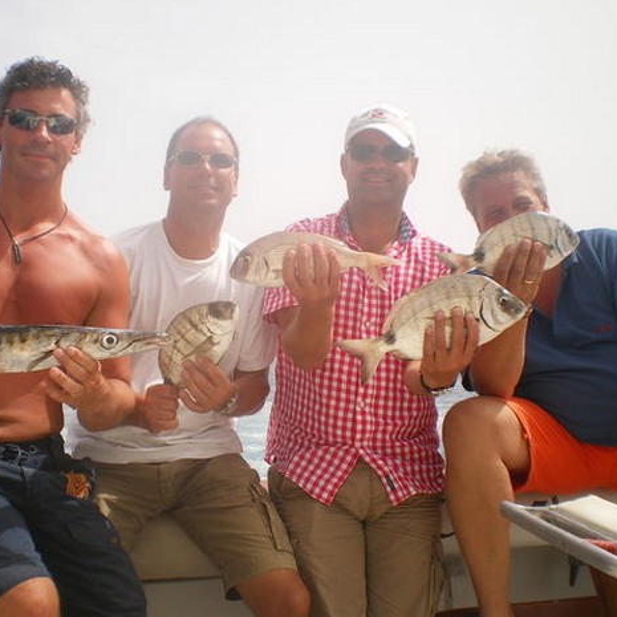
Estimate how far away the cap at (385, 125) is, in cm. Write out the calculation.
Edges: (344, 133), (416, 135)
Physical size ≈ 16.9 cm
Size in the image = √((416 − 344)² + (135 − 133)²) = 72 px
Focal length ≈ 870 px
Depth = focal length × physical size ÷ size in the image = 870 × 16.9 ÷ 72 = 204.2 cm
